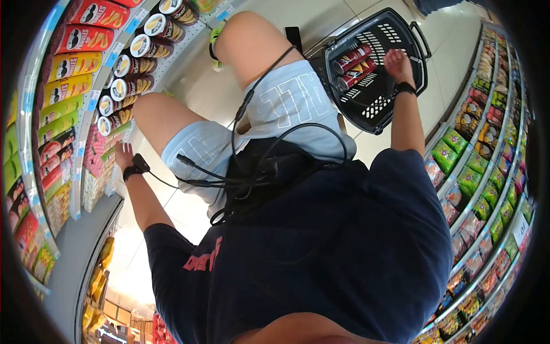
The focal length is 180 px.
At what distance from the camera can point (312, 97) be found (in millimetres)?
308

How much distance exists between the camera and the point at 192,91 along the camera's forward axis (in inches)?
28.48

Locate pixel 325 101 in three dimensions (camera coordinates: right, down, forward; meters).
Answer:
(0.110, -0.128, 0.330)

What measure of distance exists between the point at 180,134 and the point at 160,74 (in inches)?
19.39

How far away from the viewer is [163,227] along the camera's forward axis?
331 millimetres

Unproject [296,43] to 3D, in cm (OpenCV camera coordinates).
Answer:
(12.5, -59.4, 70.8)

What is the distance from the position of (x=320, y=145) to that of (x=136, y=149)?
3.117 ft

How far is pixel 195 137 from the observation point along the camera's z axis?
0.356 metres

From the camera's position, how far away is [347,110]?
724 millimetres

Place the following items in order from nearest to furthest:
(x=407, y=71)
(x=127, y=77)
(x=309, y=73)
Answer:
1. (x=309, y=73)
2. (x=407, y=71)
3. (x=127, y=77)

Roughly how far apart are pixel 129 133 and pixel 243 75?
0.764 meters

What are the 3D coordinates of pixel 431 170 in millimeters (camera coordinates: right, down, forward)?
(1408, 52, 1070)

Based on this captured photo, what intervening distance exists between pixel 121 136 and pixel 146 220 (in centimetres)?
59.4

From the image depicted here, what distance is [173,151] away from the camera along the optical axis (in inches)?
13.59

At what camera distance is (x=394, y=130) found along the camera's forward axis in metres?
0.342

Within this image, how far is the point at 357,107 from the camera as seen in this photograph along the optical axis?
0.689 m

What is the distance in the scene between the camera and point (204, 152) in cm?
36.0

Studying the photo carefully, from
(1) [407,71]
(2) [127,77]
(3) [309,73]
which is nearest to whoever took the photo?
(3) [309,73]

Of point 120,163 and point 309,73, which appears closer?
point 309,73

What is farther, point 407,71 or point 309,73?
point 407,71

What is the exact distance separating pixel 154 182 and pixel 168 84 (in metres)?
0.785

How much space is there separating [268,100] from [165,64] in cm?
60.1
